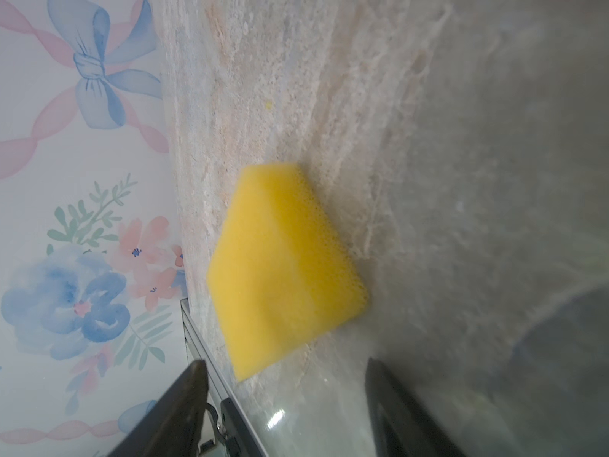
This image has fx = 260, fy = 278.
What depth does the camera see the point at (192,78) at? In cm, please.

21.7 cm

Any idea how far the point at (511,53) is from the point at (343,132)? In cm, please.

4.8 cm

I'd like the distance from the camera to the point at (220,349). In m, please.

0.274 m

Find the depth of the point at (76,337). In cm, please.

34.8 cm

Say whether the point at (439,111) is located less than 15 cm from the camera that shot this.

Yes

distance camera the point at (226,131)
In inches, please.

7.0 in

